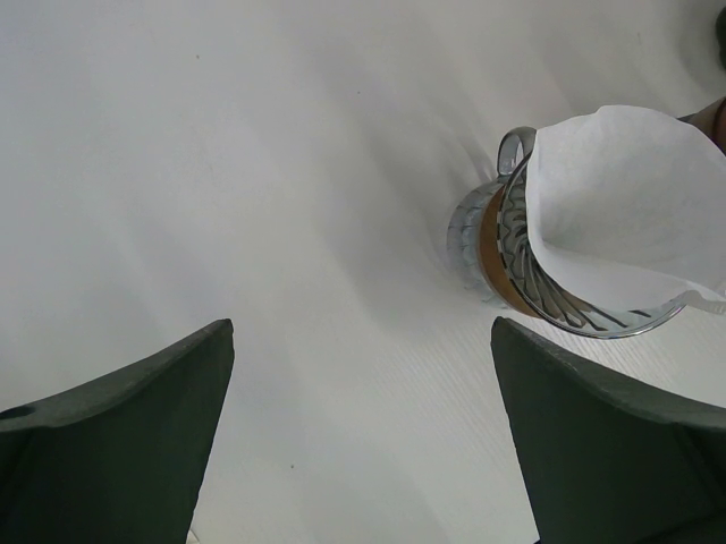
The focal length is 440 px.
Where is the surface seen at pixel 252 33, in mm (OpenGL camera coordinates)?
(-104, 220, -398)

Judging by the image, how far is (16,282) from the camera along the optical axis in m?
0.388

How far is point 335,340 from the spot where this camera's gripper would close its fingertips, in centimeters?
23.9

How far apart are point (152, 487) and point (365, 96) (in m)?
0.367

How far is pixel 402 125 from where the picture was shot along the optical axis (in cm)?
39.3

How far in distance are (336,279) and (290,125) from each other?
0.144m

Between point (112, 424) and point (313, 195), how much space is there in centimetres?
32.6

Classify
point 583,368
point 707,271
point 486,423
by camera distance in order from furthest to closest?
1. point 486,423
2. point 707,271
3. point 583,368

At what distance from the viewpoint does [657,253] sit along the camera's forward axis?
0.775ft

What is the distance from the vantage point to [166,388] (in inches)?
3.91

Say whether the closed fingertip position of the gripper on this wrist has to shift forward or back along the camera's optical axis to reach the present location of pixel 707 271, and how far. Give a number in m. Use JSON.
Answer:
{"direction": "forward", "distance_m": 0.065}

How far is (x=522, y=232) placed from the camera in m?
0.220

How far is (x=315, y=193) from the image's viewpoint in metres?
0.391

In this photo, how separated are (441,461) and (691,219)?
264 mm

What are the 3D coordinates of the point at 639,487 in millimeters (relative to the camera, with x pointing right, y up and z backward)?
(43, -34, -70)

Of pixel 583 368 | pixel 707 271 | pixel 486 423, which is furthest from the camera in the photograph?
pixel 486 423

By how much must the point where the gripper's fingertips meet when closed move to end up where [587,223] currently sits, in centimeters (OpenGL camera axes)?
(13.5, 4.9, -11.7)

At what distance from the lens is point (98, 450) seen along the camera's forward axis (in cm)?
7.4

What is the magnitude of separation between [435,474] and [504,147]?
0.281 meters

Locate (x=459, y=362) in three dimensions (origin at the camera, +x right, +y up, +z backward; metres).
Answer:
(0.080, -0.075, -0.382)

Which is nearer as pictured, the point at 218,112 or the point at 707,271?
the point at 707,271

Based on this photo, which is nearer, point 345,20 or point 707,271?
point 707,271

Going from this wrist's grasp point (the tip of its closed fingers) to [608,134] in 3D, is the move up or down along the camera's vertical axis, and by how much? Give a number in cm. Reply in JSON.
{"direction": "up", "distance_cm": 8.8}

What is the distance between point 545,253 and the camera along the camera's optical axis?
21.0cm

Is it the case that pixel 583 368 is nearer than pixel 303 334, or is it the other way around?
pixel 583 368

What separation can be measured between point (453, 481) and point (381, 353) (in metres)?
0.125

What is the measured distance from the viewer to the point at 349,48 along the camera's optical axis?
397 millimetres
